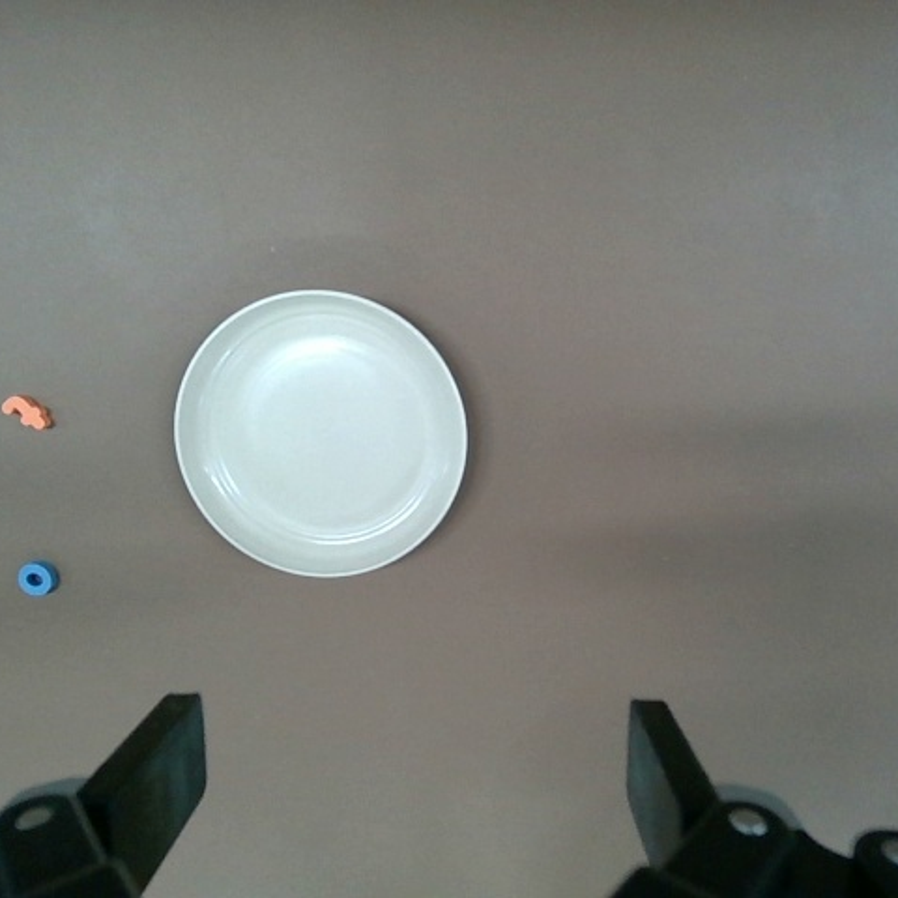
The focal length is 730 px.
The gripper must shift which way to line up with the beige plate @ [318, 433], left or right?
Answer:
Left.
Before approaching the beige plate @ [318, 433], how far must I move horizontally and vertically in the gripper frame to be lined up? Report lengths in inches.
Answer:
3.7 in left and 1.3 in up.
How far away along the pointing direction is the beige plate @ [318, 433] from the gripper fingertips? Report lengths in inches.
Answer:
14.0 in.
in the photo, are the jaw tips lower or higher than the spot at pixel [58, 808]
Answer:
Higher.
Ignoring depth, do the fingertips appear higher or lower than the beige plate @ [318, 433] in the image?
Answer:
Lower.
